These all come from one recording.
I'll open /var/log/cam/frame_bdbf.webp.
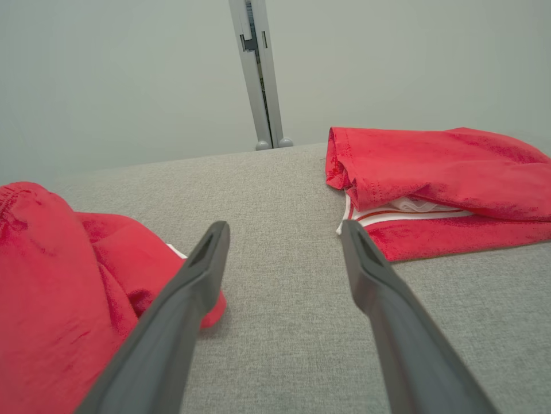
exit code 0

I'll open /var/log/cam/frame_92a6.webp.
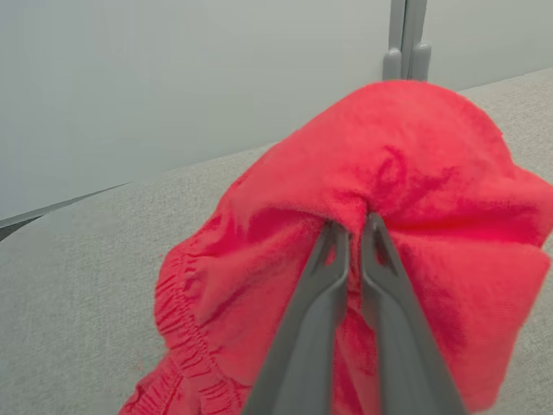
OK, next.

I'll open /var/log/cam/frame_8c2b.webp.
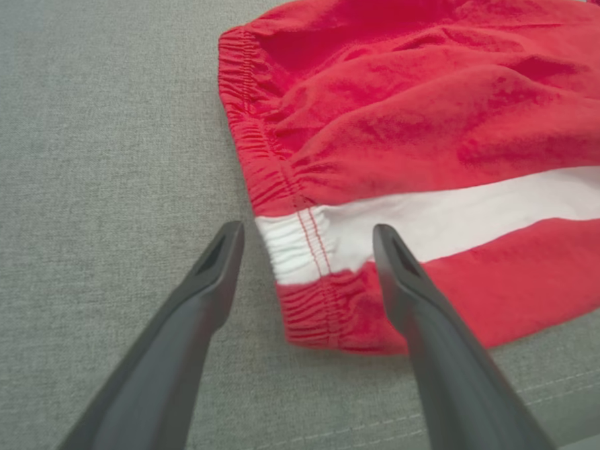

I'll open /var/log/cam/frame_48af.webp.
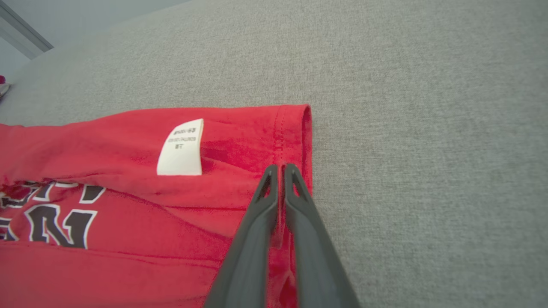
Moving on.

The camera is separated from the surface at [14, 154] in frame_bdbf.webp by 86.8 centimetres.
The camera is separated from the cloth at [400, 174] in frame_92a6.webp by 10.2 centimetres.
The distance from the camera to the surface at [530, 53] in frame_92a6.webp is 72.8 centimetres.
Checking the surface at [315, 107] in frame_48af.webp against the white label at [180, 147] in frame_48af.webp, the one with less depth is the white label at [180, 147] in frame_48af.webp.
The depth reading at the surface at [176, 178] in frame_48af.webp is 12.3 centimetres.
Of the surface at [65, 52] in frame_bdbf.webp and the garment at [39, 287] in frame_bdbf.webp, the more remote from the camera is the surface at [65, 52] in frame_bdbf.webp.
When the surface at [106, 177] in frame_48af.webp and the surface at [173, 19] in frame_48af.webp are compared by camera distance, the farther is the surface at [173, 19] in frame_48af.webp.
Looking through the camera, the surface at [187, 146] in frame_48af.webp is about 12.0 centimetres away.
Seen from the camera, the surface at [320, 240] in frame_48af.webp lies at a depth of 6.5 centimetres.
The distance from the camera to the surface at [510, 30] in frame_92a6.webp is 67.1 centimetres.
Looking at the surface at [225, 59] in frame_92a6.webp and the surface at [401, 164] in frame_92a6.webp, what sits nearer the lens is the surface at [401, 164] in frame_92a6.webp.
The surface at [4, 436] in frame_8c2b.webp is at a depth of 11.3 centimetres.
